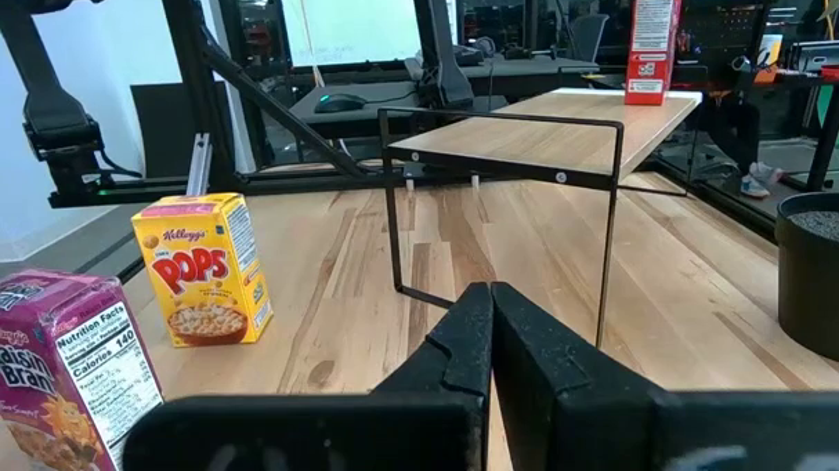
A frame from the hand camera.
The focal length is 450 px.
The lateral correction needed for the yellow box at [195, 236] is to the left.
Lining up the fingers on the Raisin Bran box at [78, 379] means moving them 0.203 metres left and 0.100 metres down.
The gripper's remaining advance to be level with the Raisin Bran box at [78, 379] is 0.090 metres.
